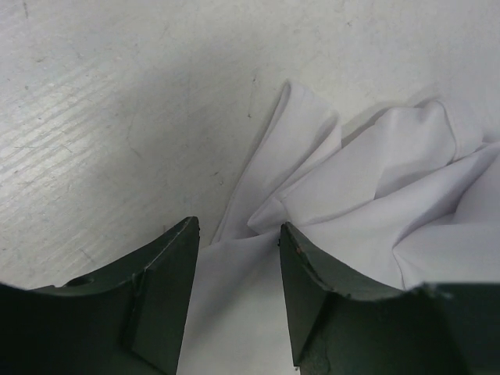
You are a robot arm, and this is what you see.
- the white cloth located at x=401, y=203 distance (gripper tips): 94 mm
